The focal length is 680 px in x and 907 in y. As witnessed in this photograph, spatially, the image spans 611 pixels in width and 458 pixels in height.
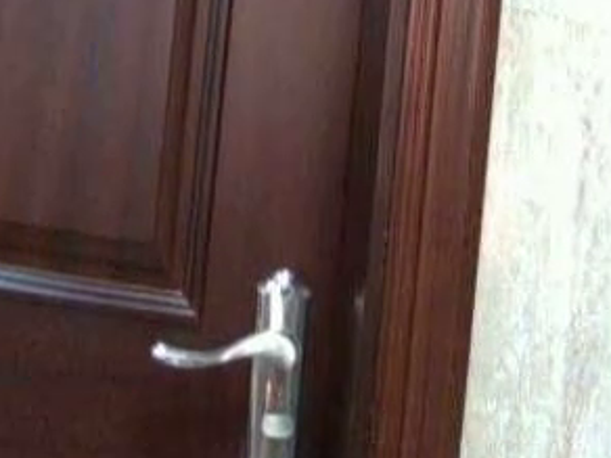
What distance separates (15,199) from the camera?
0.56 meters

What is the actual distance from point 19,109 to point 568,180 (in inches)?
17.36

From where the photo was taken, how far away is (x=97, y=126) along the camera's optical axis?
0.57 m

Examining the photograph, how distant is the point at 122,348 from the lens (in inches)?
22.27

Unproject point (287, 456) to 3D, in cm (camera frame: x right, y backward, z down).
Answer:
(-1.6, -57.0, 14.5)

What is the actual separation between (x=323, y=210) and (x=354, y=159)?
0.145ft

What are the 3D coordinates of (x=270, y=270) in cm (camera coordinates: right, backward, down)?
(-3.1, -58.8, 2.8)

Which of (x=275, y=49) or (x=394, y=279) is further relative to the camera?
(x=275, y=49)

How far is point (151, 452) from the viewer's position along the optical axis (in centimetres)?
56.6

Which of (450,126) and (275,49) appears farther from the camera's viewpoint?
(275,49)

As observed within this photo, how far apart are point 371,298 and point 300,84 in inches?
6.61

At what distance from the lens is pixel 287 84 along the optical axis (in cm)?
59.8

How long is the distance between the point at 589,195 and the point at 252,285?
27.3cm

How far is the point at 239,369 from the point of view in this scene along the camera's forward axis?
22.66 inches

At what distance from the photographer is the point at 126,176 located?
57.4cm

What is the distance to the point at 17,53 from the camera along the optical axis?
56.4 cm

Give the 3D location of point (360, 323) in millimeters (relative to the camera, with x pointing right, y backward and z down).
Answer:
(41, -522, 55)

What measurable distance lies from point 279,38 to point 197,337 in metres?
0.21

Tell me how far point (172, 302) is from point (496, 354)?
26.4 centimetres

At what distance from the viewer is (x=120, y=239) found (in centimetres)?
57.1

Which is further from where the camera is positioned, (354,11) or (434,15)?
(354,11)
